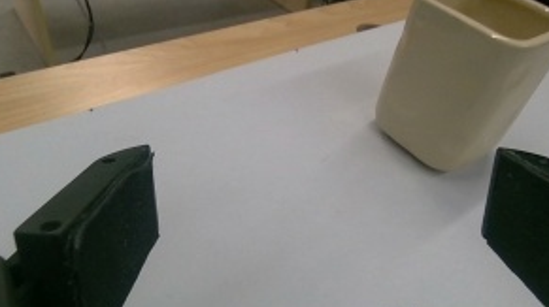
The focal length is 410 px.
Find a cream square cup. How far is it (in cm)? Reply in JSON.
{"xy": [468, 70], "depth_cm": 24.2}
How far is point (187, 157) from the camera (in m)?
0.279
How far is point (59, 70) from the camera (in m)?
0.362
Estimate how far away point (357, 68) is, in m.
0.394
